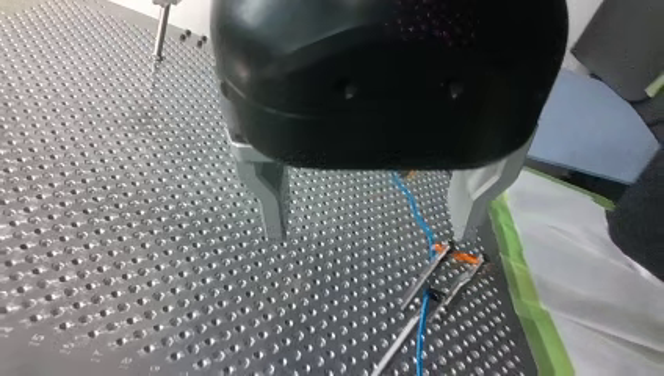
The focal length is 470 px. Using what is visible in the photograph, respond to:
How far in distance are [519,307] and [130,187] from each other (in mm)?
451

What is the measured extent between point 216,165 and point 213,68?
0.913 ft

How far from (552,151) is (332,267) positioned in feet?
2.31

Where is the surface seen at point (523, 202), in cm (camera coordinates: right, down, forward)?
(31.8, 0.0, 81.4)

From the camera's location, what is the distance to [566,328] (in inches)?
22.33

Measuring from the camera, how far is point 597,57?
1391 mm

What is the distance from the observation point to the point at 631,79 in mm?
1289

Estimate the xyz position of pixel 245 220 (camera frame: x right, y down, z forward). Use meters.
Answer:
(-0.098, 0.018, 0.503)

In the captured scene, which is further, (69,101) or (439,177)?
(439,177)

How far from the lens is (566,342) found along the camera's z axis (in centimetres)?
54.4

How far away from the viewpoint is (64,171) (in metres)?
0.46

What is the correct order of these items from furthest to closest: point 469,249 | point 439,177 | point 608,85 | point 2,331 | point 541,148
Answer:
point 608,85 → point 541,148 → point 439,177 → point 469,249 → point 2,331

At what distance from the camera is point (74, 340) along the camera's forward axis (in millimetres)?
333

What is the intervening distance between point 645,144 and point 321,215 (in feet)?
3.16

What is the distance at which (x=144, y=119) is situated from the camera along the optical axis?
1.909 ft

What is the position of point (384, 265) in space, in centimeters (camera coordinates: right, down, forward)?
(5.2, 7.0, 52.9)

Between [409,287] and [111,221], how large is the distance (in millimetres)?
304

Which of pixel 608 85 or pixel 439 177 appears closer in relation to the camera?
pixel 439 177

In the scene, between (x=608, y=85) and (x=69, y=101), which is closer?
(x=69, y=101)

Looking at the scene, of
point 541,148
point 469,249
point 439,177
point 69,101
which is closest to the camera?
point 69,101

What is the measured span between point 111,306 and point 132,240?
0.07 metres

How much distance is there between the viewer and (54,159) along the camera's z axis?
47.2 cm

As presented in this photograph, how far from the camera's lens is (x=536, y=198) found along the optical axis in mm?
854
